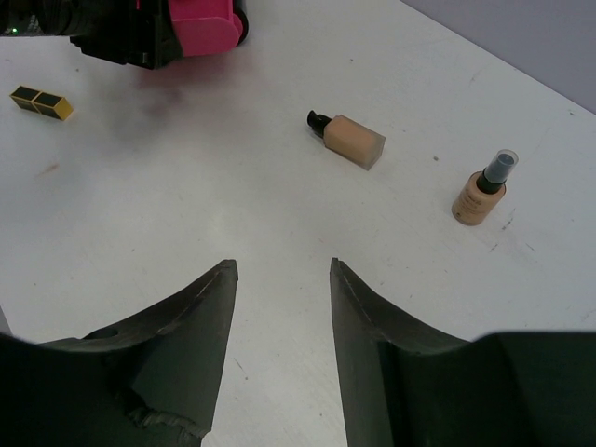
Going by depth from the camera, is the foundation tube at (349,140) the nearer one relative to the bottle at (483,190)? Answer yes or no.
no

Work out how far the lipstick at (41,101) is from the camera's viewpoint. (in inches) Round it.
19 inches

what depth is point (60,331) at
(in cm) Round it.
35 centimeters

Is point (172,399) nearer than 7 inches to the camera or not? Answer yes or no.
yes

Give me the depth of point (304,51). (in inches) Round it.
22 inches

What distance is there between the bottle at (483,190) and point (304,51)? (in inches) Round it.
14 inches

